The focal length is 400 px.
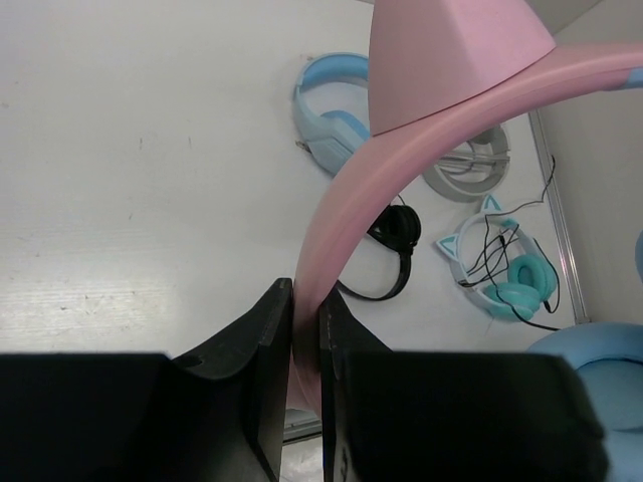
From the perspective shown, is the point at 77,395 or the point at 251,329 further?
the point at 251,329

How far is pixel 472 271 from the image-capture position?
705 millimetres

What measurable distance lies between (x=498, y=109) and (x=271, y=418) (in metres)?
0.091

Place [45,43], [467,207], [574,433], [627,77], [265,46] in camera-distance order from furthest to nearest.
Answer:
[467,207]
[265,46]
[45,43]
[627,77]
[574,433]

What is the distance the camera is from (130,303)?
482mm

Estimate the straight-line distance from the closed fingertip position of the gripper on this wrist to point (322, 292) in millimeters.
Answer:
30

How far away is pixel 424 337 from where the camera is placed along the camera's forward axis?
0.640 meters

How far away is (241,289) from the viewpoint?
54.0 cm

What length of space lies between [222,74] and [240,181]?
6.75 inches

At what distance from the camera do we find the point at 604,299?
80.4cm

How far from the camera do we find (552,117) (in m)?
0.907

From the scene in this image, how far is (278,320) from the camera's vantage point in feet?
0.347

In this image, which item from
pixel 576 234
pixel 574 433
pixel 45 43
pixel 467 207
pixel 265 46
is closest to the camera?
pixel 574 433

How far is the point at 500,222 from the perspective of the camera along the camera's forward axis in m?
0.737

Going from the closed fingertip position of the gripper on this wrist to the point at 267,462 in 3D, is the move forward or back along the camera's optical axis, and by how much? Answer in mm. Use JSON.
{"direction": "back", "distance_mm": 62}

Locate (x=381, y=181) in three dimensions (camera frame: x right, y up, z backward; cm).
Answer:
(1.5, 1.6, -10.2)

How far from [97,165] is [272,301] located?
48.1 centimetres

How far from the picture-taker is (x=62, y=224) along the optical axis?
47.0 cm

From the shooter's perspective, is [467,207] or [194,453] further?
[467,207]

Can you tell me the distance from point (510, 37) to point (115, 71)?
578mm

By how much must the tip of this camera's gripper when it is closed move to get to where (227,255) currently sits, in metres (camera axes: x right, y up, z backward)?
(-0.123, 0.002, -0.393)

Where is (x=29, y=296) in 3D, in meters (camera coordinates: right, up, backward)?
(-0.331, -0.059, -0.442)

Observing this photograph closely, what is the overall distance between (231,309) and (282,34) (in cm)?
46.0

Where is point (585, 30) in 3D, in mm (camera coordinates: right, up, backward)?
(571, 463, -845)

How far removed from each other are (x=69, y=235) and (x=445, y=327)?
566 mm

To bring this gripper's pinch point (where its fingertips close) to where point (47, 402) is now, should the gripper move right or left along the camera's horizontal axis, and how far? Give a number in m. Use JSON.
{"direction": "left", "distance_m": 0.016}

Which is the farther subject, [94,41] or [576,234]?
[576,234]
